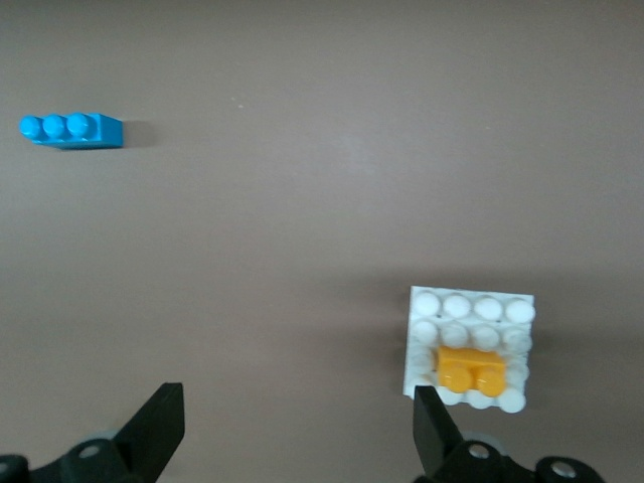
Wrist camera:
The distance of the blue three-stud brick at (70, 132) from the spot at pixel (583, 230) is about 574 mm.
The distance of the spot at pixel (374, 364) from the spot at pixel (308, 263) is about 142 mm.
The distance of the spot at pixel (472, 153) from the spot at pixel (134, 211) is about 413 mm.
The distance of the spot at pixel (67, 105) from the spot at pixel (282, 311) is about 384 mm.
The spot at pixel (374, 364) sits 456 mm from the camera.
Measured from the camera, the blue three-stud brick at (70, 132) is 445 mm away.
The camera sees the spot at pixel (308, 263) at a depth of 460 mm.
